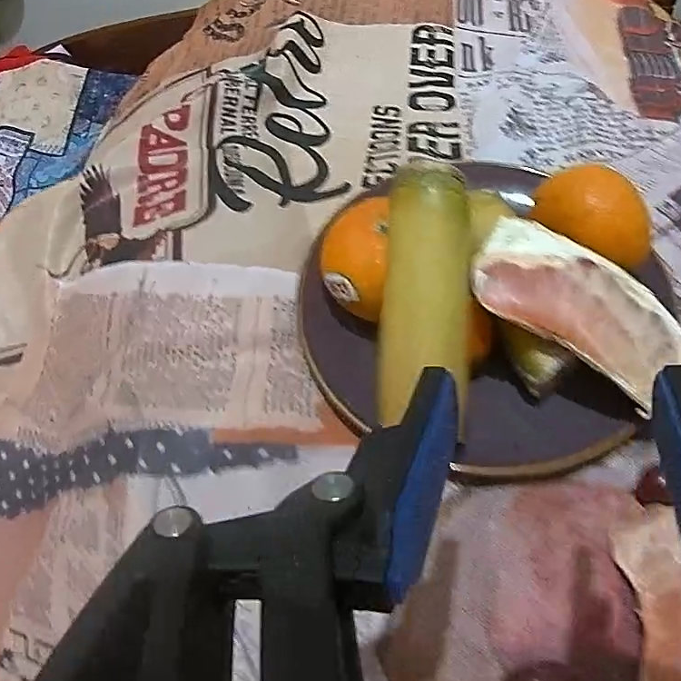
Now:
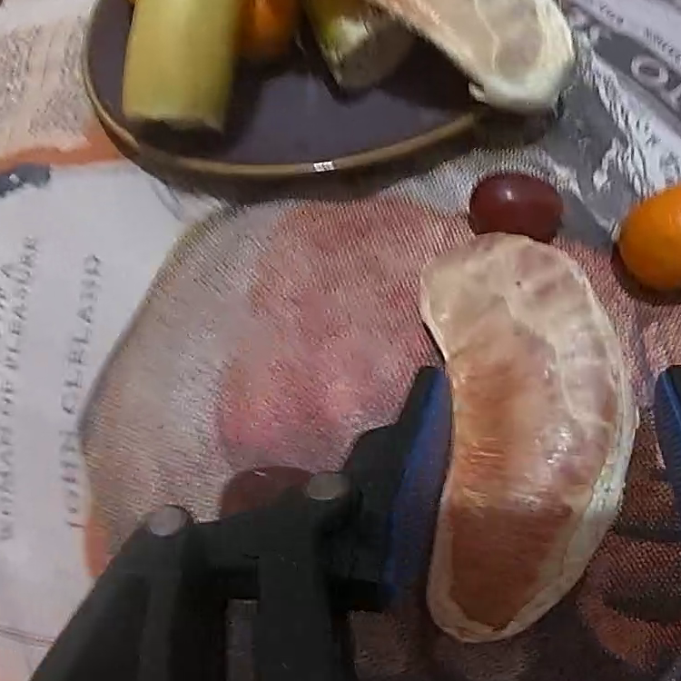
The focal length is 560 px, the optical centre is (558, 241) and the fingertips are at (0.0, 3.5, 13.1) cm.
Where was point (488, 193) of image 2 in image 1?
[651, 481]
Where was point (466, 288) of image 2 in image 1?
[644, 545]
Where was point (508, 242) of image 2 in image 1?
[666, 513]
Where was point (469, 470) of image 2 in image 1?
[656, 652]
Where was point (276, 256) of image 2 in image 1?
[509, 527]
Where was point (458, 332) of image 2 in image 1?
[645, 575]
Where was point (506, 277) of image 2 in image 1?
[669, 537]
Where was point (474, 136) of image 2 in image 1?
[635, 435]
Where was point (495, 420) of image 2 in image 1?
[671, 623]
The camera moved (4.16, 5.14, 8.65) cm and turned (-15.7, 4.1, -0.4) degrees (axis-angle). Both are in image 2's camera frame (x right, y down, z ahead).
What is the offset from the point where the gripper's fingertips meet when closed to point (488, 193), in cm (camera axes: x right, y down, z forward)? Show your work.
Same point in image 1: (651, 481)
Lens distortion: too large to triangulate
Depth ≈ 15.4 cm
Right of the camera = (x - centre x) · depth / focal length = (488 - 558) · 15.4 / 560 = -1.9 cm
Down from the camera = (y - centre y) · depth / focal length = (193 - 241) · 15.4 / 560 = -1.3 cm
Offset = (right, down, depth) - fingertips = (-1.9, -1.3, 15.4) - (0.0, 3.5, 13.1) = (-1.9, -4.8, 2.3) cm
Between the fingers? no
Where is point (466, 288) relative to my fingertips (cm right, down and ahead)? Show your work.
Same point in image 1: (644, 545)
Lens distortion: too large to triangulate
Depth ≈ 13.8 cm
Right of the camera = (x - centre x) · depth / focal length = (466 - 558) · 13.8 / 560 = -2.3 cm
Down from the camera = (y - centre y) · depth / focal length = (288 - 241) · 13.8 / 560 = 1.2 cm
Offset = (right, down, depth) - fingertips = (-2.3, 1.2, 13.8) - (0.0, 3.5, 13.1) = (-2.3, -2.3, 0.7) cm
Between the fingers? no
